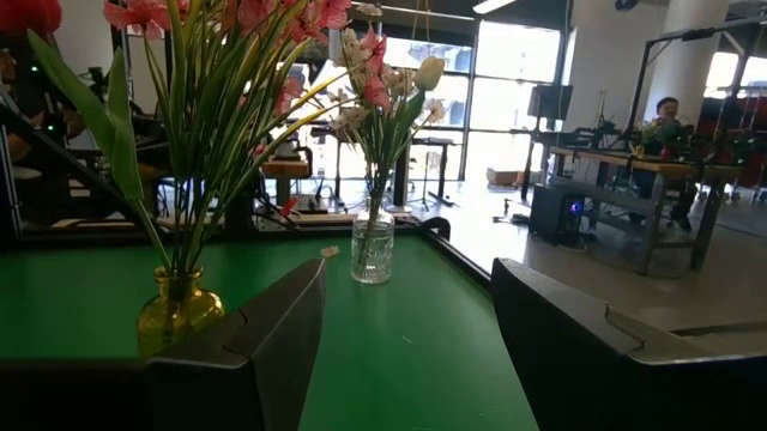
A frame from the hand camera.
the flower @ (433, 66) offset from fingertips (centimetres) = right by 5, up by 5, forward by 43
